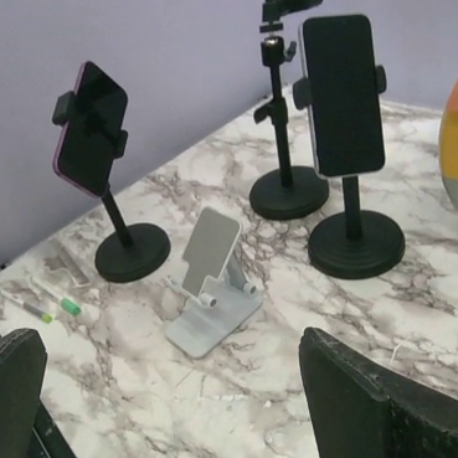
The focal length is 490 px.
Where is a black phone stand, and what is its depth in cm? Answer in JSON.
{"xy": [135, 250], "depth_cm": 68.8}
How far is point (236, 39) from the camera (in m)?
0.913
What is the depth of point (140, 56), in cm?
81.8
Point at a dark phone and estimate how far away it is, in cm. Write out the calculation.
Pixel: (339, 63)
Endpoints: (333, 16), (352, 174)
Size in the image = √((352 − 333)² + (174 − 16)²) = 159 px
Physical size ≈ 14.3 cm
Distance from the camera = focal length × physical size / size in the image = 490 × 14.3 / 159 = 44.1 cm
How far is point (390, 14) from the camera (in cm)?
73.0
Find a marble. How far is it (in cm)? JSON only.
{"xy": [199, 453], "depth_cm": 46.0}
